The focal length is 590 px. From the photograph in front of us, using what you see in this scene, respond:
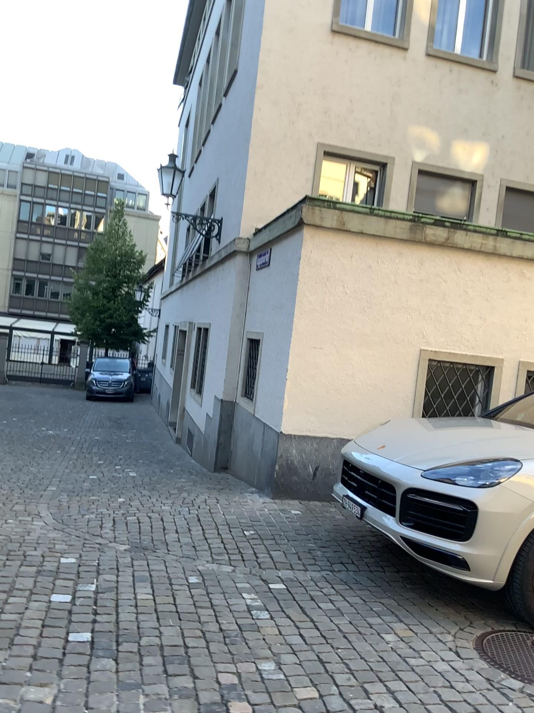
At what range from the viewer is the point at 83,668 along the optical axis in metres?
2.64

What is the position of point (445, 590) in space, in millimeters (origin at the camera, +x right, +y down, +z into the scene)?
(1228, 1656, 4059)

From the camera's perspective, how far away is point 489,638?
3385 millimetres

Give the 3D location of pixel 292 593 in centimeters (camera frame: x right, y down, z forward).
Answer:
(17, 157, 381)

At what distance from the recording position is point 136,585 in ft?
12.1

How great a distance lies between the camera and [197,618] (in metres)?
3.31

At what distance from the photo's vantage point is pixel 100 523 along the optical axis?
16.2 ft

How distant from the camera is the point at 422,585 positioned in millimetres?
4160

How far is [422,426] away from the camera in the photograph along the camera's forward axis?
183 inches

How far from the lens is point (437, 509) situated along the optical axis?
366 centimetres

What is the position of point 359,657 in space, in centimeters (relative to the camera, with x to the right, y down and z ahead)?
(47, 156, 300)

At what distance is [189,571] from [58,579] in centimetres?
85

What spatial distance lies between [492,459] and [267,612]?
5.62 ft

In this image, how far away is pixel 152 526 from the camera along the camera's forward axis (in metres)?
4.98
